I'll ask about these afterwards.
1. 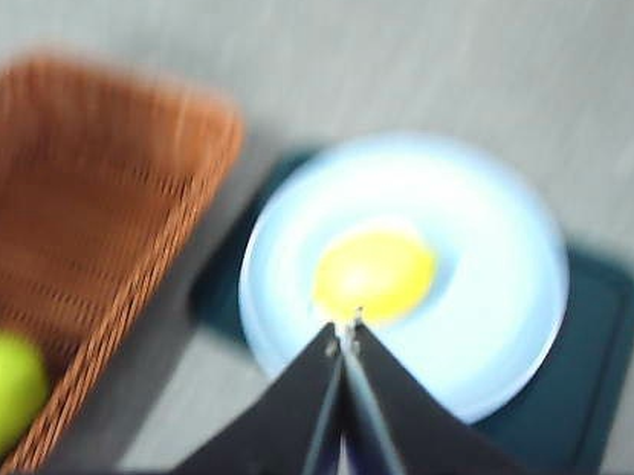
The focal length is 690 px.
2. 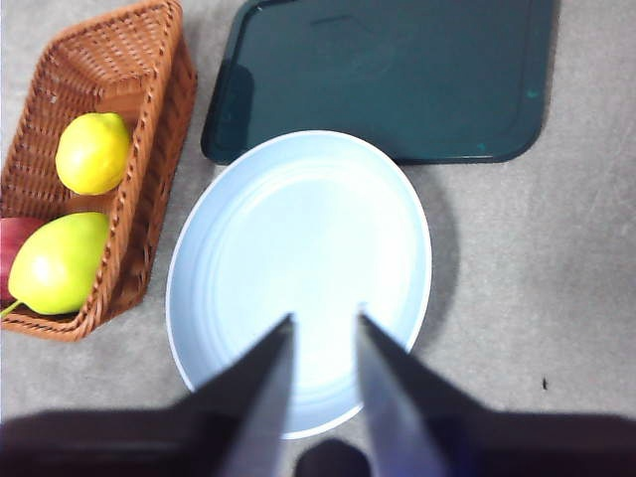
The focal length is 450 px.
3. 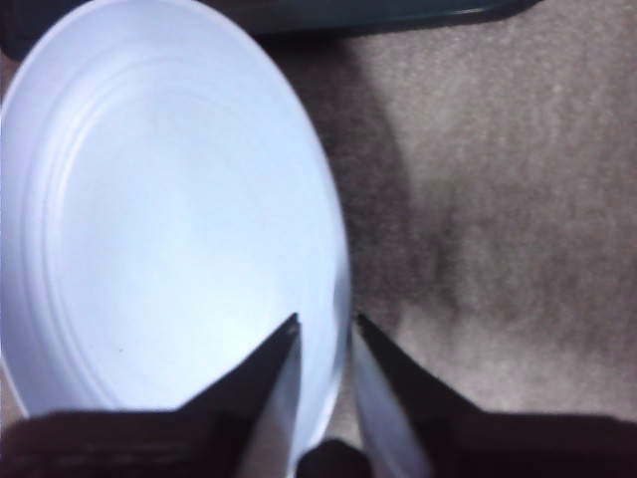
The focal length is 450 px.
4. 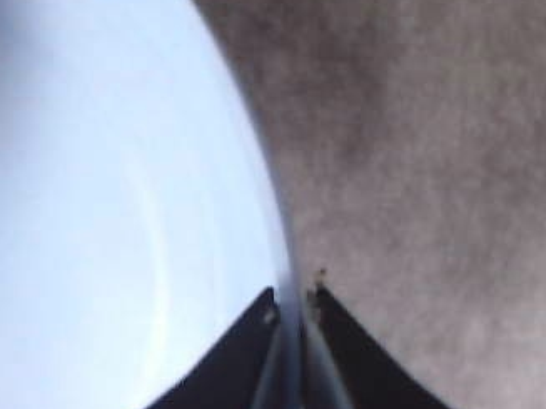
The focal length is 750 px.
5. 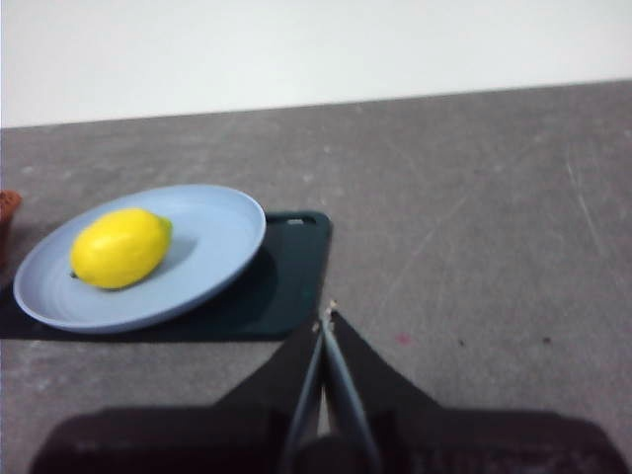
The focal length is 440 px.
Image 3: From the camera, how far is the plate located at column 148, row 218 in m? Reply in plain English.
The distance between the lens and the plate located at column 148, row 218 is 0.185 m.
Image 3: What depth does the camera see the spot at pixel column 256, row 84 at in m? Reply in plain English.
The spot at pixel column 256, row 84 has a depth from the camera of 0.146 m.
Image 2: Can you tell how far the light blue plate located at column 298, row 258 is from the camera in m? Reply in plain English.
Measured from the camera, the light blue plate located at column 298, row 258 is 0.317 m away.
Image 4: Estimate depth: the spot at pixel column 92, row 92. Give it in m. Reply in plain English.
From the lens, the spot at pixel column 92, row 92 is about 0.168 m away.
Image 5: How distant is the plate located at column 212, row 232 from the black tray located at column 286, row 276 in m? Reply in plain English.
The real-world distance between the black tray located at column 286, row 276 and the plate located at column 212, row 232 is approximately 0.095 m.
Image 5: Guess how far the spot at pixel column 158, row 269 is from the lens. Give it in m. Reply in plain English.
The estimated depth of the spot at pixel column 158, row 269 from the camera is 0.377 m.
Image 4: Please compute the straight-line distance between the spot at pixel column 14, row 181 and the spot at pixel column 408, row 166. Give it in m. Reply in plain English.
The spot at pixel column 14, row 181 and the spot at pixel column 408, row 166 sit about 0.110 m from each other.
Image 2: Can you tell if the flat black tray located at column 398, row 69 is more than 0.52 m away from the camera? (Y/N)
N
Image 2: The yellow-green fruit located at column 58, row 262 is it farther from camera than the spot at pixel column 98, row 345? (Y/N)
N
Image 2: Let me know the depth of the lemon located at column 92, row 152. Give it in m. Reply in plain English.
The camera sees the lemon located at column 92, row 152 at a depth of 0.372 m.
